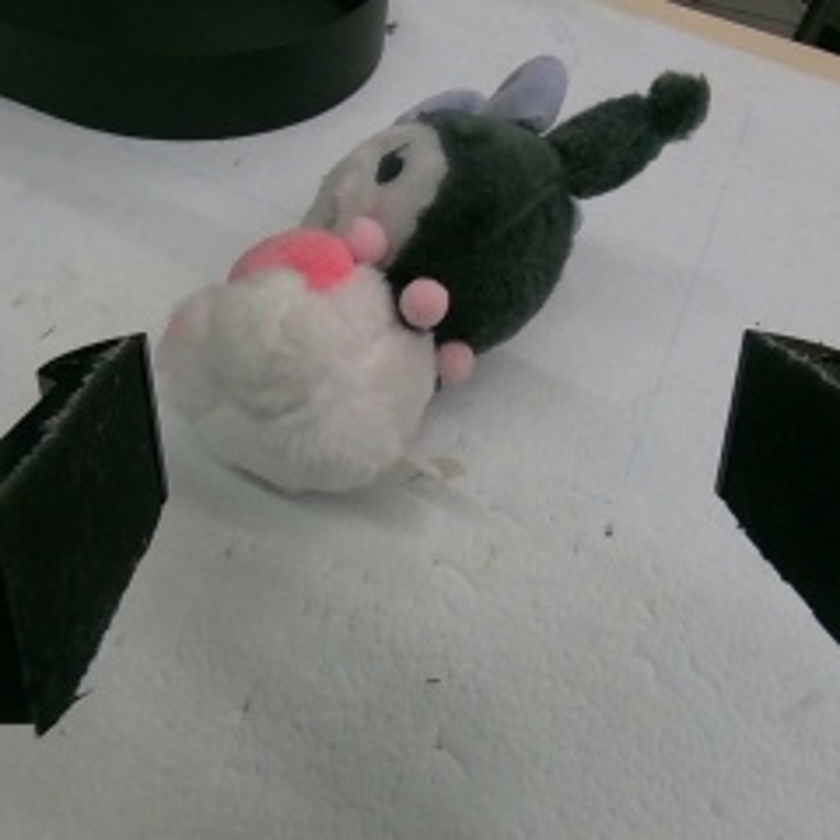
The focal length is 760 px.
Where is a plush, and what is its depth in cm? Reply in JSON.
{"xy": [362, 306], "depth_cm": 15.1}
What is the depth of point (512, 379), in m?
0.202
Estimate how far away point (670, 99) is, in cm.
17.1
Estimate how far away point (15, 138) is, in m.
0.245
